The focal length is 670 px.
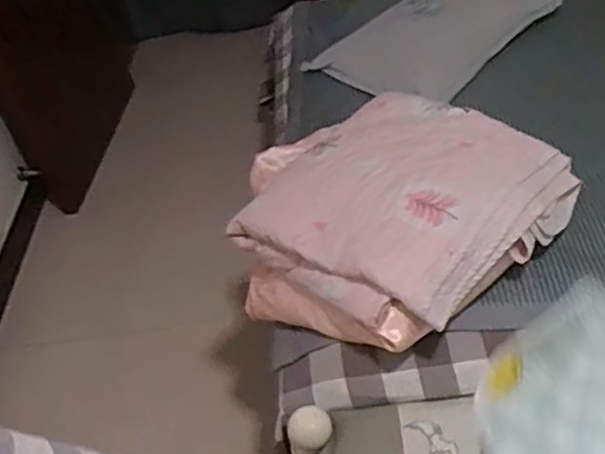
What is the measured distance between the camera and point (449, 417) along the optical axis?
1041 mm

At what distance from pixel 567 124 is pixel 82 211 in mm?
1722

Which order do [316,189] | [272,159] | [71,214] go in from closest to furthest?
[316,189], [272,159], [71,214]

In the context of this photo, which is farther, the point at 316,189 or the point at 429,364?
the point at 316,189

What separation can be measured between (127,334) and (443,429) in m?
1.137

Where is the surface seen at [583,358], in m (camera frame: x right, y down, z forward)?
(0.318, 0.150, 0.733)

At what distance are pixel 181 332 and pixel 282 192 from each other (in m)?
0.749

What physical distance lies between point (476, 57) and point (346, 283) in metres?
0.976

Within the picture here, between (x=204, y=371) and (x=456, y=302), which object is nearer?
(x=456, y=302)

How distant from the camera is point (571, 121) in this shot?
1718 mm

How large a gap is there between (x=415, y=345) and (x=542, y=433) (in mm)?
438

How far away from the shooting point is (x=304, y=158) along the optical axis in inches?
53.52

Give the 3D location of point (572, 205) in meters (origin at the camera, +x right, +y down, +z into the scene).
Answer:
(0.527, -0.042, 1.262)

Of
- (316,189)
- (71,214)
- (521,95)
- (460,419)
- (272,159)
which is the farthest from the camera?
(71,214)

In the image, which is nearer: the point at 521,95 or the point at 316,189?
the point at 316,189

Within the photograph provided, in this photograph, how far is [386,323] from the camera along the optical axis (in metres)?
1.054

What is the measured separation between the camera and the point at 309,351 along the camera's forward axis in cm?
117.6

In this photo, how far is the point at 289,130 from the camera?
193.0cm

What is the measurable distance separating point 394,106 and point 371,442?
2.175 feet

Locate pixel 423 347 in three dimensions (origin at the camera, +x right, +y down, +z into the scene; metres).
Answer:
(0.203, 0.202, 1.119)

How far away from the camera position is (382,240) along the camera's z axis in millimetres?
1127

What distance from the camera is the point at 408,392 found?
1.098 m

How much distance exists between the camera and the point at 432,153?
1214 millimetres
